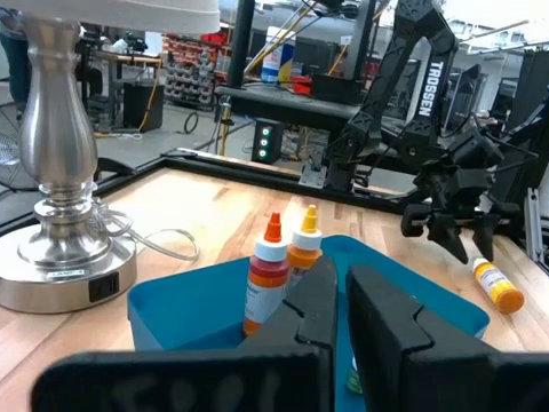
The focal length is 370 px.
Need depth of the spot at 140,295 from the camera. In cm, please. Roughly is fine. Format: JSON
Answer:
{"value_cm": 30}
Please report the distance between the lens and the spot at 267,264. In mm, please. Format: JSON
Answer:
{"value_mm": 325}
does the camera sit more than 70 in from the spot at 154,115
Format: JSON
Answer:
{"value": true}
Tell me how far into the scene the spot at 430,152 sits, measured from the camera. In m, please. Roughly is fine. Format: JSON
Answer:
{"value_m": 0.71}
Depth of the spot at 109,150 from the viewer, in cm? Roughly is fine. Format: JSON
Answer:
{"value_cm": 337}
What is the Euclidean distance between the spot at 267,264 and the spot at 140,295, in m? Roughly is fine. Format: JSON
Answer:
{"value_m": 0.10}
